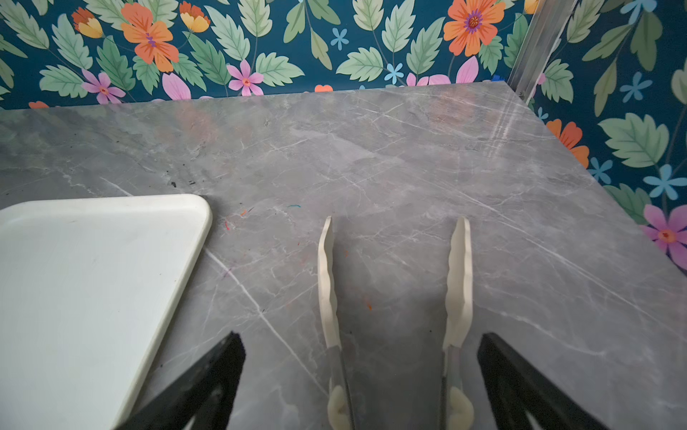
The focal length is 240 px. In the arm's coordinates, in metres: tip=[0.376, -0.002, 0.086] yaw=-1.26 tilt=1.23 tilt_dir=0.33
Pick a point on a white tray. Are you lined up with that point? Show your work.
White tray: at (98, 258)
Going straight down, the gripper lands at: (363, 384)
Gap right in the picture ~ -0.226 m
Gap up in the picture ~ 0.085 m
Picture right, in the arm's axes = (cos(yaw), sin(yaw)) = (cos(-1.26), sin(-1.26)) = (0.306, -0.952)
Picture up, in the arm's axes = (-sin(yaw), cos(yaw)) = (0.952, 0.306)
Move = gap right * picture right + gap up * picture up = -0.226 * (0.306, -0.952) + 0.085 * (0.952, 0.306) = (0.012, 0.241) m
Goal = tip + move = (0.376, -0.002) + (0.012, 0.241) = (0.388, 0.239) m
Distance to move = sqrt(0.012**2 + 0.241**2) = 0.241 m
Lined up (within 0.02 m)? 0.241 >= 0.02, so no
